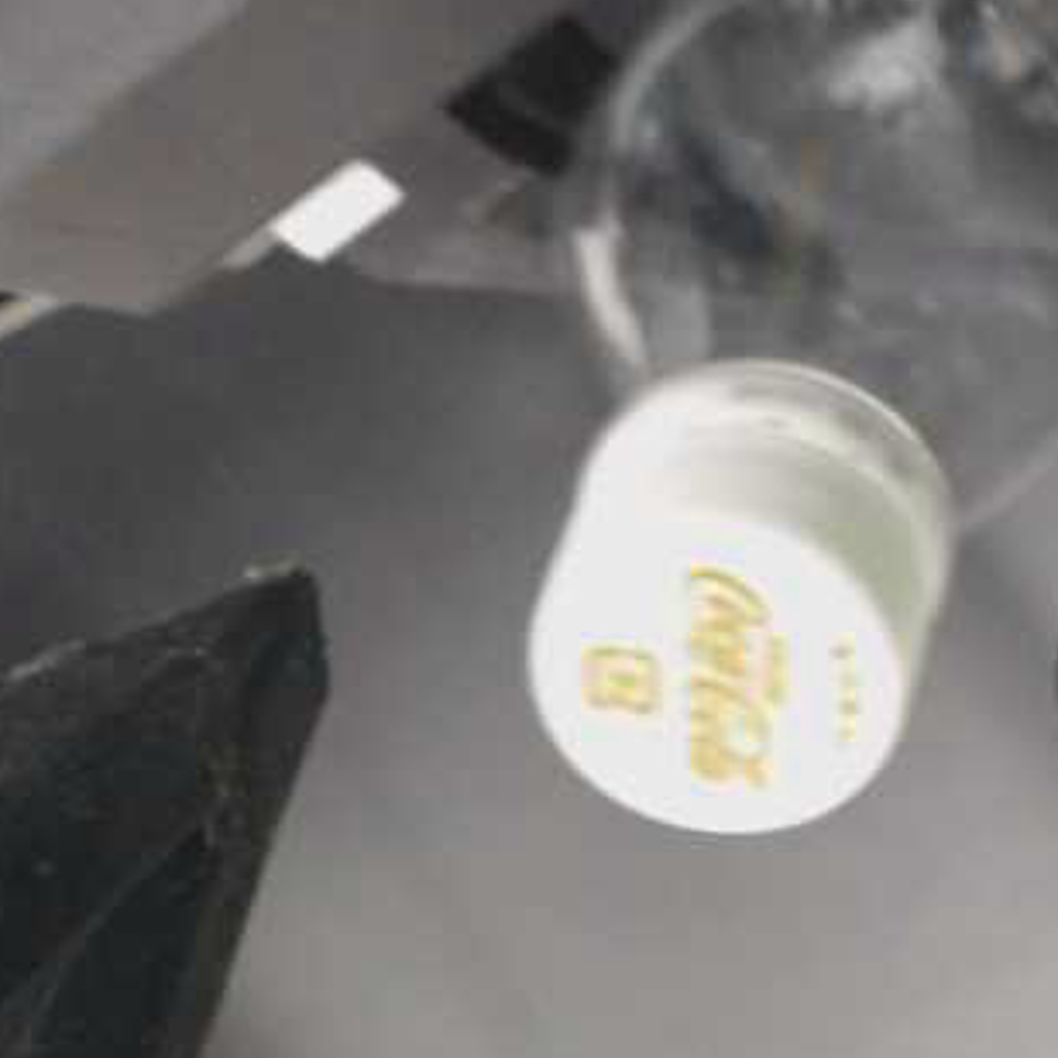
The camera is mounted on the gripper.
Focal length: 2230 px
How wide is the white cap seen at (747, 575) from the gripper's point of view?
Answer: Just about 3.2 cm.
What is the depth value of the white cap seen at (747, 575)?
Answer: Roughly 17.8 cm.
